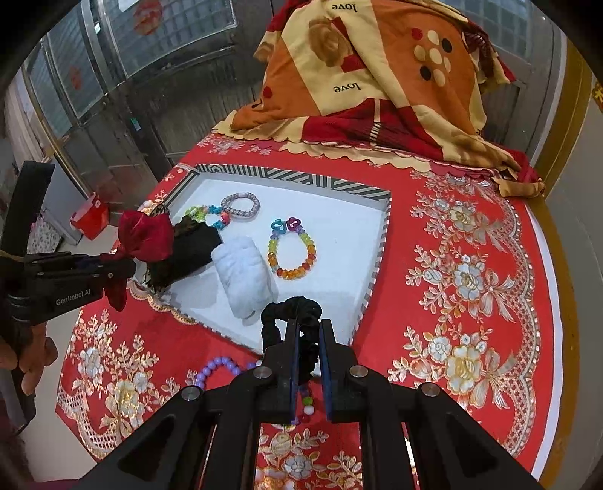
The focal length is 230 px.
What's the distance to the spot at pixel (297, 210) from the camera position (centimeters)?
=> Roughly 30.7 centimeters
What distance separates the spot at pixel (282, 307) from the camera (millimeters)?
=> Roughly 133 millimeters
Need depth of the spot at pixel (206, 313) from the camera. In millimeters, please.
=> Roughly 245 millimeters
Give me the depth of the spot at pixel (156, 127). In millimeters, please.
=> Roughly 804 millimeters
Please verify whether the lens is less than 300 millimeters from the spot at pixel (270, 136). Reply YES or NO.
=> NO
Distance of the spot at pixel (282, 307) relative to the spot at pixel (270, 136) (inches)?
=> Roughly 16.3 inches
